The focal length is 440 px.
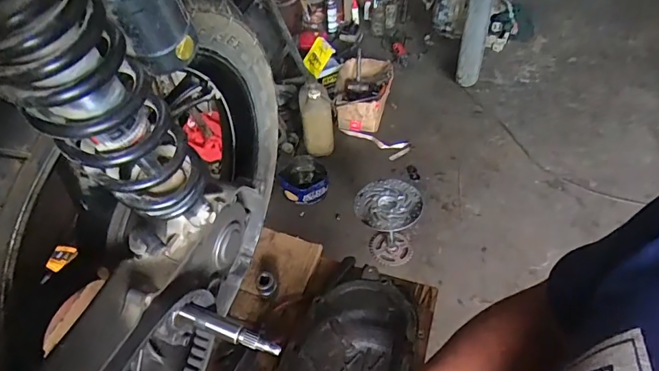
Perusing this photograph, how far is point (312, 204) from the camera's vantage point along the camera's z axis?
1763 mm

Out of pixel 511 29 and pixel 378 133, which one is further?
pixel 511 29

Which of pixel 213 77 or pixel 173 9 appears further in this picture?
pixel 213 77

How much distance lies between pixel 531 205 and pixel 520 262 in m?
0.289

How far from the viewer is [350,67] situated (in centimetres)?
211.9

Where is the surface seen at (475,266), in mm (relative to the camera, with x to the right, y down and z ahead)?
(495, 275, 1526)

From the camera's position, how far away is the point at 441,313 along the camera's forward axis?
1429 millimetres

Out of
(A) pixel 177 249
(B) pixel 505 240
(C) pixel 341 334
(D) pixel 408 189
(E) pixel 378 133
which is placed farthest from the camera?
(E) pixel 378 133

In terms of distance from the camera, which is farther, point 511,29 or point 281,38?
point 511,29

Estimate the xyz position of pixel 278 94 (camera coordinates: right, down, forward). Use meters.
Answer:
(-0.229, -0.410, 1.958)

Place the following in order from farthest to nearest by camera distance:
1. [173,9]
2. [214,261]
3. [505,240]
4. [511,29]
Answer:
1. [511,29]
2. [505,240]
3. [214,261]
4. [173,9]

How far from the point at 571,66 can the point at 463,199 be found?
3.836 feet

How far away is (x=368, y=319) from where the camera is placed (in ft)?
1.901

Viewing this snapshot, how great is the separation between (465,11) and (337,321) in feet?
6.742

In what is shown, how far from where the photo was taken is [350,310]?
579 mm

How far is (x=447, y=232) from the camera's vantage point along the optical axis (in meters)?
1.629

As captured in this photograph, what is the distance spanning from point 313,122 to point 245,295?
1.187 meters

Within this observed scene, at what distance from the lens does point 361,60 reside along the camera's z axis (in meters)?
2.141

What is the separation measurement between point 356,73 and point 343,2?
0.649 metres

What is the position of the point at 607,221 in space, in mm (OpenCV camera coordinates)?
(1006, 131, 1647)

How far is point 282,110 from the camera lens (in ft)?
6.321

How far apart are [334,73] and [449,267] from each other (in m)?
1.097

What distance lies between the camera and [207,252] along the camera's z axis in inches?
16.29
